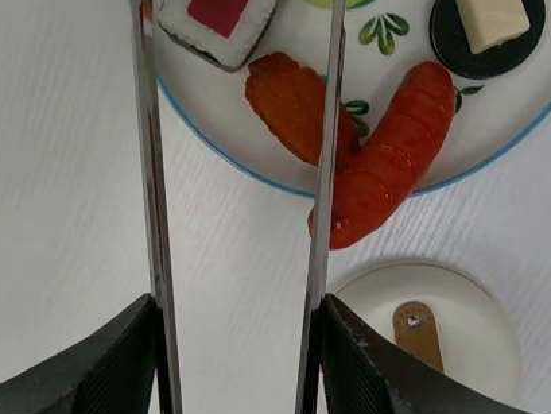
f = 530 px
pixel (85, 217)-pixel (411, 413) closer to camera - pixel (411, 413)
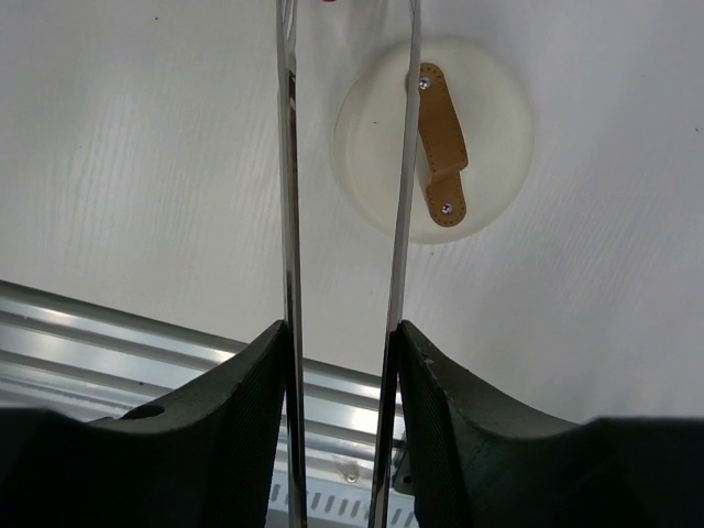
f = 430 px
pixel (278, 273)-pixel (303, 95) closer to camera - pixel (303, 95)
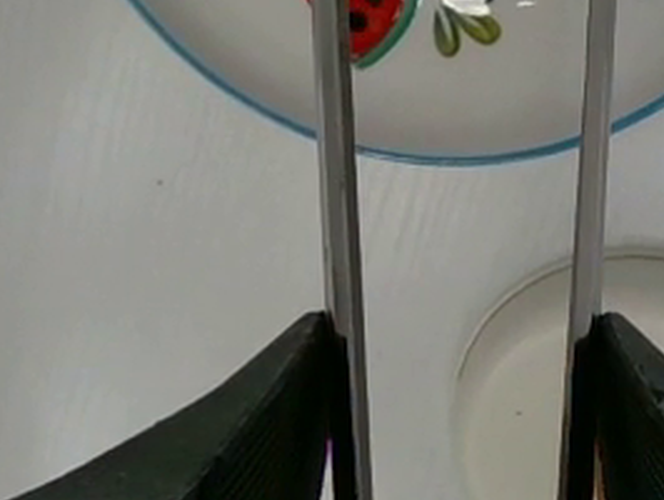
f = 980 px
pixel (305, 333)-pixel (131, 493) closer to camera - pixel (131, 493)
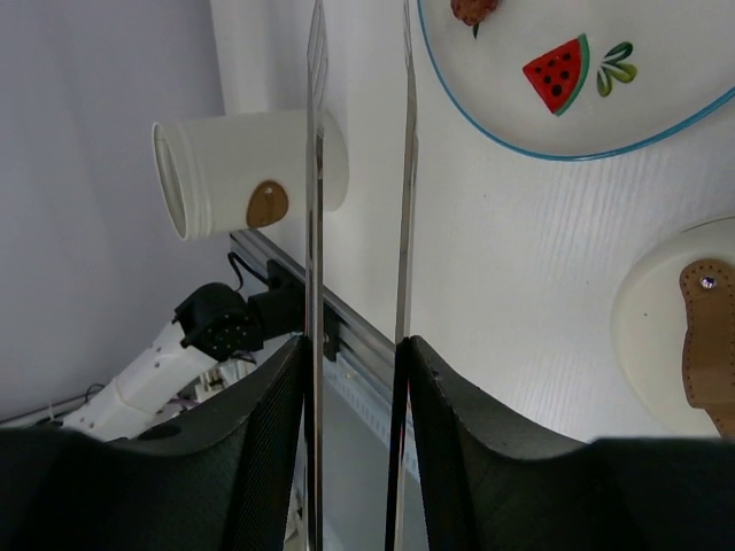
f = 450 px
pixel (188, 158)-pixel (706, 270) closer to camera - pixel (706, 270)
